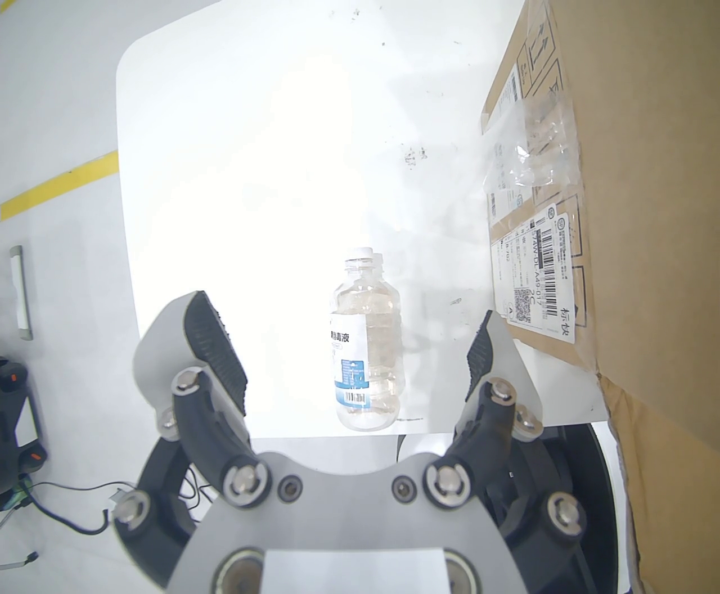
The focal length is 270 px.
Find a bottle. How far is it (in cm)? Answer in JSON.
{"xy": [366, 337], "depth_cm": 25.3}
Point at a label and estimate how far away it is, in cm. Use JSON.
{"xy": [531, 260], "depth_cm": 19.3}
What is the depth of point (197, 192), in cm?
34.5
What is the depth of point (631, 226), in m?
0.097
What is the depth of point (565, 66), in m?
0.125
